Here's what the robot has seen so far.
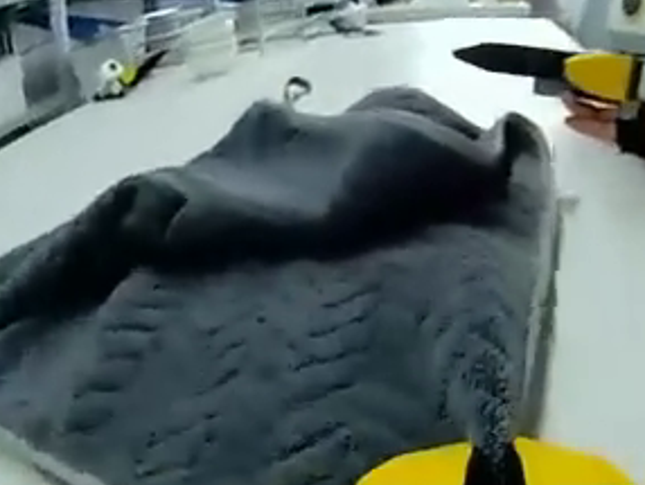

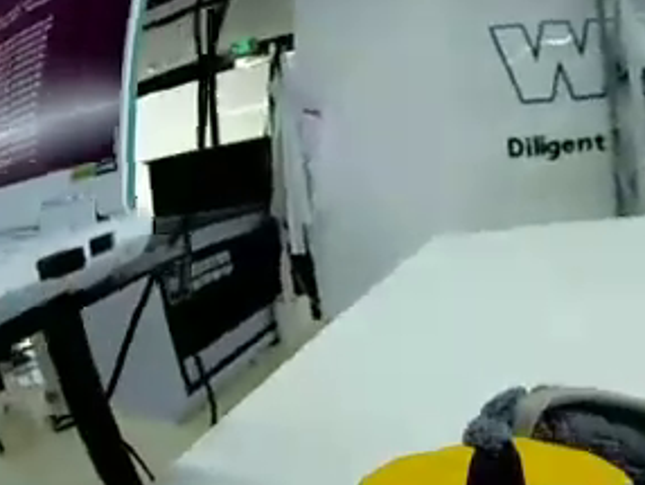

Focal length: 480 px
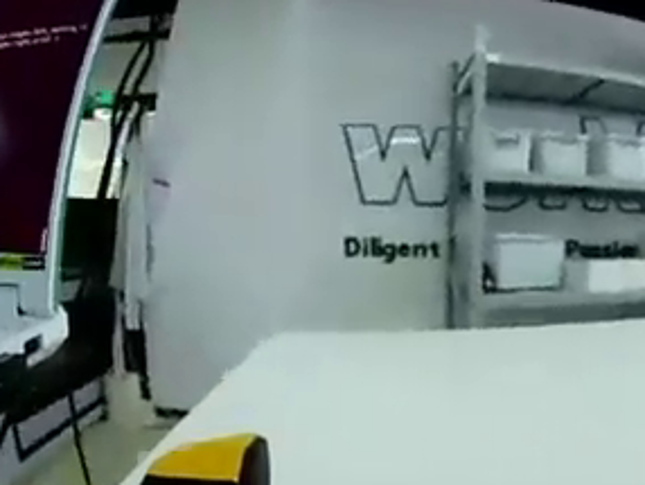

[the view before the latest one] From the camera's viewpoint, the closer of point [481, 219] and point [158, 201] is point [481, 219].
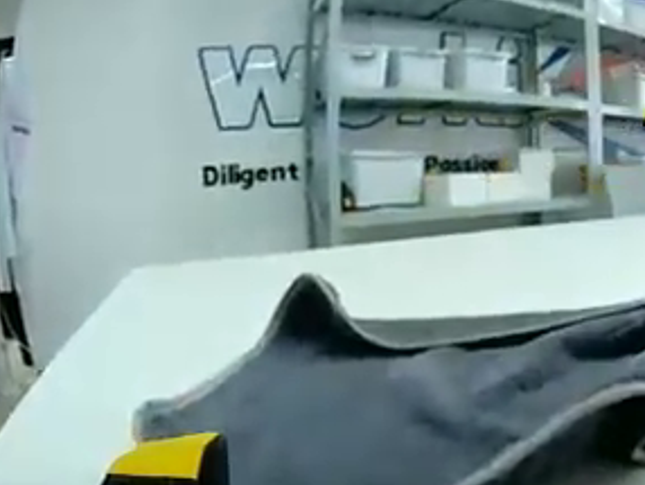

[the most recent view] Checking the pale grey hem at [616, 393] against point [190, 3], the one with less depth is the pale grey hem at [616, 393].
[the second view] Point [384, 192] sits 2554 mm from the camera.
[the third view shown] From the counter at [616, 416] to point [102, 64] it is 3881 mm.
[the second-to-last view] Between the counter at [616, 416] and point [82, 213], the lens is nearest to the counter at [616, 416].
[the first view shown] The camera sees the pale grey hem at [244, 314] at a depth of 198 mm.
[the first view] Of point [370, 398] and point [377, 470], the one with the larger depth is point [370, 398].
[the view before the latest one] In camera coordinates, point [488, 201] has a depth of 2575 mm.
